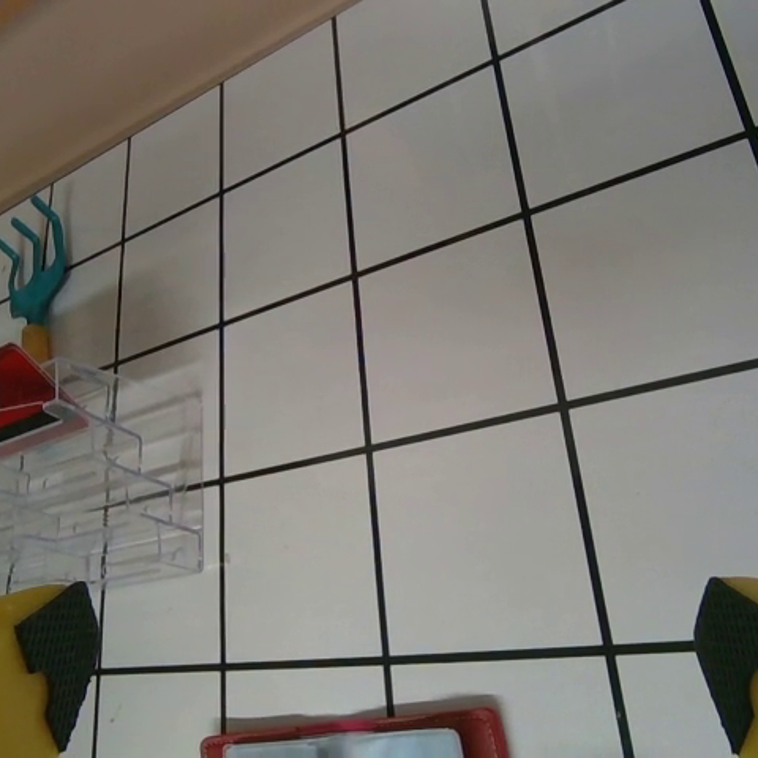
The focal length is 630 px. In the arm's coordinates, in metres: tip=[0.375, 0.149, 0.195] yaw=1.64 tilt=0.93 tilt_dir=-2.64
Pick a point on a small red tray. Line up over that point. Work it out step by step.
Small red tray: pixel (480, 730)
Spot straight below the gripper: (624, 610)
Offset right in the picture ≈ -0.061 m
Offset up in the picture ≈ -0.045 m
Picture right, in the arm's axes = (cos(yaw), sin(yaw)) = (cos(1.64), sin(1.64)) = (-0.069, 0.998)
Picture up, in the arm's axes = (-sin(yaw), cos(yaw)) = (-0.998, -0.069)
Move = offset right * picture right + offset up * picture up = -0.061 * (-0.069, 0.998) + (-0.045) * (-0.998, -0.069) = (0.049, -0.058) m
Target = tip + move = (0.375, 0.149) + (0.049, -0.058) = (0.424, 0.091) m
Distance to move = sqrt(0.049^2 + (-0.058)^2) = 0.076 m
Lined up to begin with (within 0.02 m)? 0.076 >= 0.02, so no
